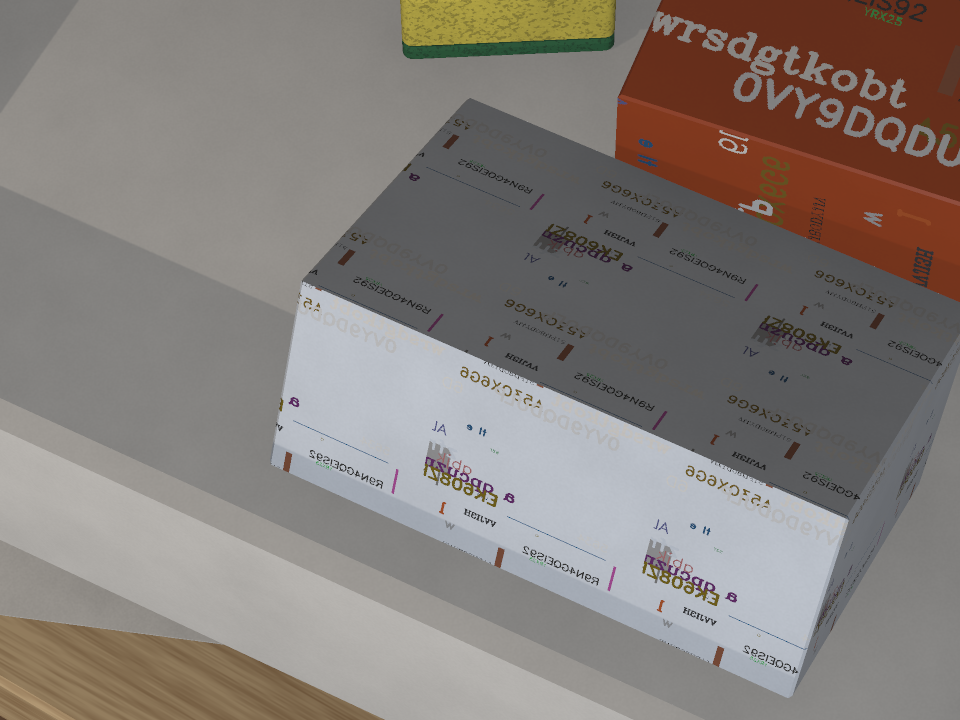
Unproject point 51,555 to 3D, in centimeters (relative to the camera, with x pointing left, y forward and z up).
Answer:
(12.1, 97.7, -5.5)

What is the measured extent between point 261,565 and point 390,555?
0.077 meters

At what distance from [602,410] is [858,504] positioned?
0.070 metres

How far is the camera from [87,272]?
1.027 m

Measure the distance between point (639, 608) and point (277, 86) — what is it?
232mm

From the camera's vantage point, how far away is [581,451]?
89.8 cm

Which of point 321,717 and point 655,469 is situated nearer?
point 655,469

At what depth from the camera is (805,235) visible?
984mm

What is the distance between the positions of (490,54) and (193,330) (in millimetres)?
131

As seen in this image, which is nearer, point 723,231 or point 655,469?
point 655,469

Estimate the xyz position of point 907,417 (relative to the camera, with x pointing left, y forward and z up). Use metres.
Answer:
(-0.112, 0.907, -0.015)

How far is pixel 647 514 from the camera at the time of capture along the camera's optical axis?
899 mm

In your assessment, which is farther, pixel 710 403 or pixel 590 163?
pixel 590 163

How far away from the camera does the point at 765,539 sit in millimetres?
887

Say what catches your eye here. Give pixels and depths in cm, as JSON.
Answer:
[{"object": "box", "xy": [618, 391], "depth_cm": 89.5}]

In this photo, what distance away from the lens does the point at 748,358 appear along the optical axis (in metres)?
0.915

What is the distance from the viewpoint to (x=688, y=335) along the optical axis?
91.8 cm

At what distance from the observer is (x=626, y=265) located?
93.7cm
